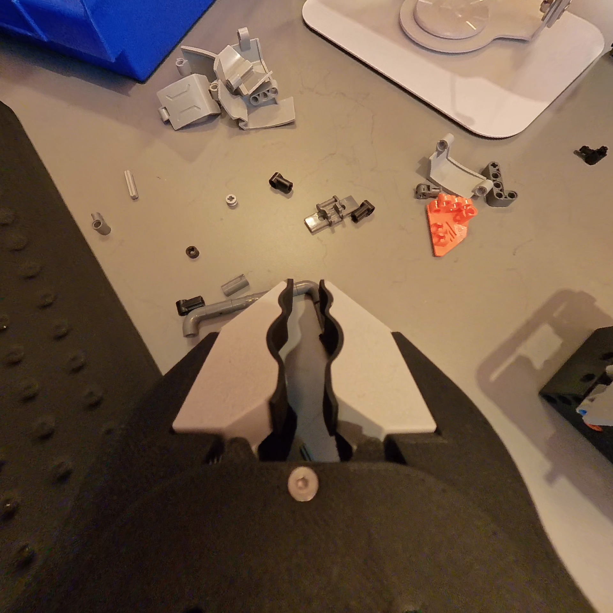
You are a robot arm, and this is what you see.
The depth at point 273,416 is 7.1 cm.
The depth at point 125,209 is 18.3 cm.
The depth at point 164,243 is 17.5 cm.
The depth at point 238,144 is 19.8 cm.
